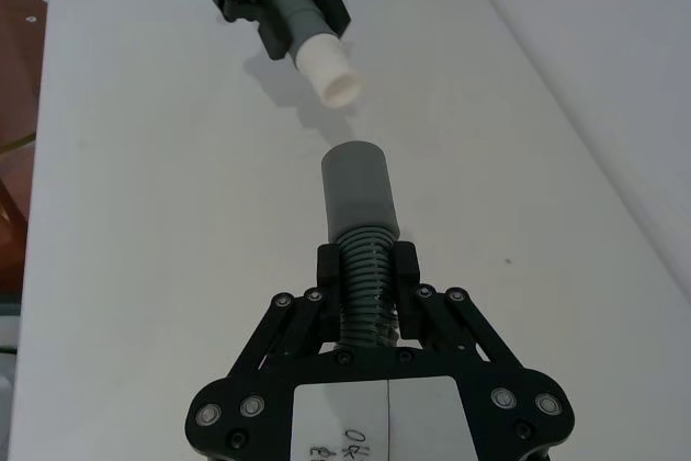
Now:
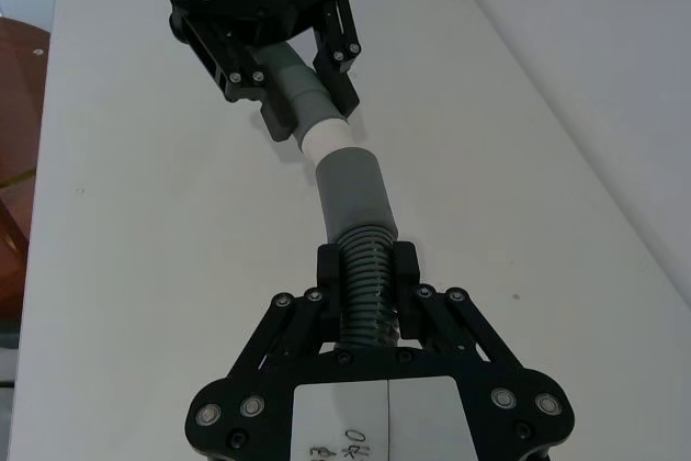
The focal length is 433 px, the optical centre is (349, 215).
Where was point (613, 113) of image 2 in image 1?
[598, 83]
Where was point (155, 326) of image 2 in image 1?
[149, 275]
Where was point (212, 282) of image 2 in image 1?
[205, 235]
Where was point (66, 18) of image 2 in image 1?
out of view
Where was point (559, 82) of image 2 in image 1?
[547, 53]
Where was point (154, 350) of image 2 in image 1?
[148, 297]
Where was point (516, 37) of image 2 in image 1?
[506, 9]
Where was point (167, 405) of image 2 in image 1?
[162, 348]
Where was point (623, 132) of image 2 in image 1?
[607, 101]
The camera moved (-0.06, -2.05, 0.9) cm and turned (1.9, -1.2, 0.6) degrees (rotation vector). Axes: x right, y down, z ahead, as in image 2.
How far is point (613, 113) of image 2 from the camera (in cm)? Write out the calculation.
In image 1: (598, 83)
Lens distortion: small
With the camera's turn undone = (598, 83) rotated by (-1.9, 1.2, -0.6) degrees = (606, 94)
Parallax in y = 94 − 113 = -19 px
Pixels from centre = 94 − 215 = -121 px
Depth = (focal length × move down − pixels from centre × move ahead) / parallax = (433 × (-2.05) − (-121) × 0.9) / (-19) = (-887.65 − (-108.9)) / (-19) = -778.75 / (-19) = 41.0 cm
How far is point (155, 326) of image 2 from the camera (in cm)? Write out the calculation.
In image 1: (149, 275)
Lens distortion: small
With the camera's turn undone = (149, 275) rotated by (-1.9, 1.2, -0.6) degrees = (160, 291)
Parallax in y = 291 − 326 = -35 px
Pixels from centre = 291 − 215 = 76 px
Depth = (focal length × move down − pixels from centre × move ahead) / parallax = (433 × (-2.05) − 76 × 0.9) / (-35) = (-887.65 − 68.4) / (-35) = -956.05 / (-35) = 27.3 cm
